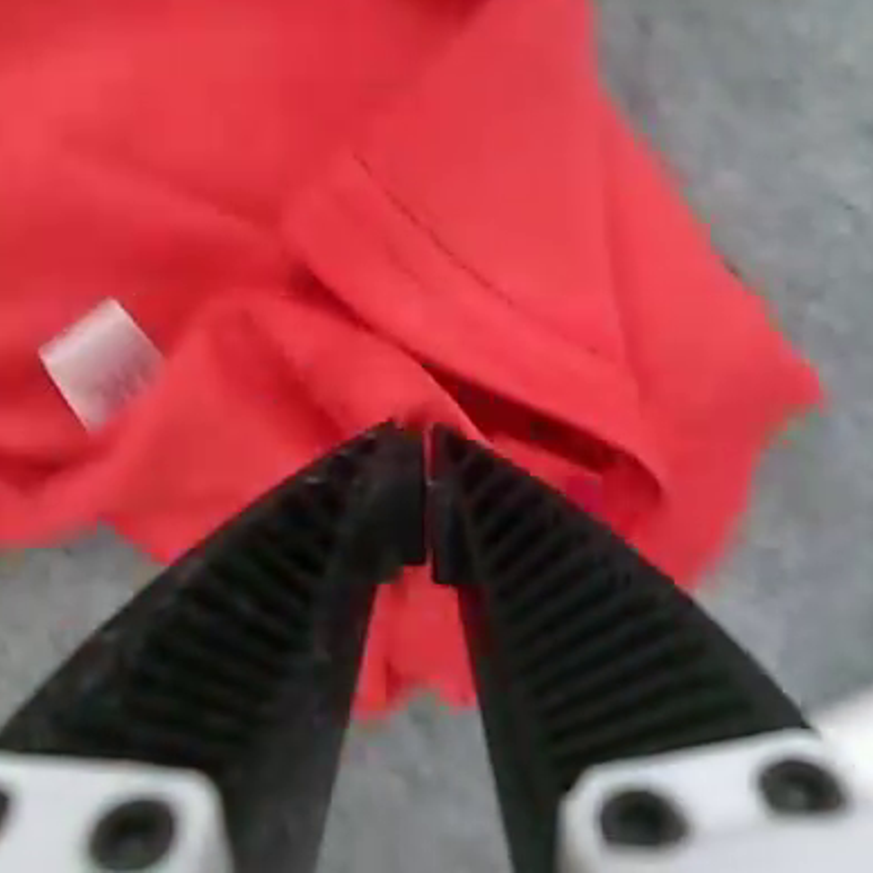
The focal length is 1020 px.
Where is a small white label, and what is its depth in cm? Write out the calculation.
Pixel: (100, 364)
Edges: (63, 394), (144, 333)
Size in the image = √((144 - 63)² + (394 - 333)²) = 101 px
True size ≈ 1.7 cm
Distance = focal length × true size / size in the image = 1020 × 1.7 / 101 = 17.2 cm
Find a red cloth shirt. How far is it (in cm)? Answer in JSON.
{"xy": [231, 62], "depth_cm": 17.3}
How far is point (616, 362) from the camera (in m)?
0.184
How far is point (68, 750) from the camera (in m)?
0.080
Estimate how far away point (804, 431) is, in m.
0.226
